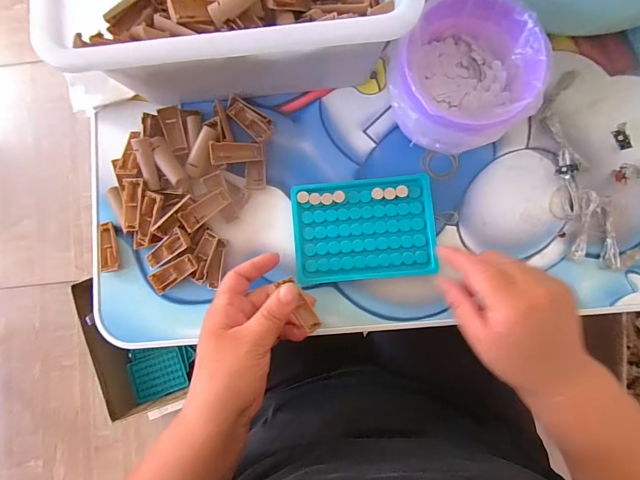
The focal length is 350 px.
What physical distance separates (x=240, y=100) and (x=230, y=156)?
0.198 ft

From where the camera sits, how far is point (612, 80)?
1.121 feet

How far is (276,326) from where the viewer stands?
10.38 inches

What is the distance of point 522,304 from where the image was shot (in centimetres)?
24.6

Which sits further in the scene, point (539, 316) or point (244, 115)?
point (244, 115)

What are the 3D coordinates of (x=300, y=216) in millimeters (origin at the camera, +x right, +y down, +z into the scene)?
(-19, -22, 335)

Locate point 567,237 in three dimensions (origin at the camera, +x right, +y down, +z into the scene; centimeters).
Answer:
(23.3, -0.2, 32.7)

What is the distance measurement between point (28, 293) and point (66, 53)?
2.787ft

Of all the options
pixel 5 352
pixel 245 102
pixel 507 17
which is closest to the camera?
pixel 507 17

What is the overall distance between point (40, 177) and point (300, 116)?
0.89 m

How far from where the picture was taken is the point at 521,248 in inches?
13.03

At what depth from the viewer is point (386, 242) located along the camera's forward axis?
33.0 cm

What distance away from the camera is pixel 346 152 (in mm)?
349

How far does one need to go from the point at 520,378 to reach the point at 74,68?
412 mm

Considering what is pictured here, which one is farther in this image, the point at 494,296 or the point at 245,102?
the point at 245,102

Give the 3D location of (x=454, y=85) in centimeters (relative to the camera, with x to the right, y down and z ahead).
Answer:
(11.9, -13.6, 30.7)

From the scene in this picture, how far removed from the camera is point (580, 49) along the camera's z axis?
0.35 meters

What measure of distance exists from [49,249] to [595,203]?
1.09 metres

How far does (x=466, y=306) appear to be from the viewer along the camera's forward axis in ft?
0.91

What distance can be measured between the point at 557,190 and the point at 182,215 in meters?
0.36

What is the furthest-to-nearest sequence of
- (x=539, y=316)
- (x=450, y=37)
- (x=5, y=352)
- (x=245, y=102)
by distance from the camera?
(x=5, y=352)
(x=245, y=102)
(x=450, y=37)
(x=539, y=316)

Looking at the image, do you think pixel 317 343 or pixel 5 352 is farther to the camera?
pixel 5 352

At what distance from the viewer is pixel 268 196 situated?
34.8 cm
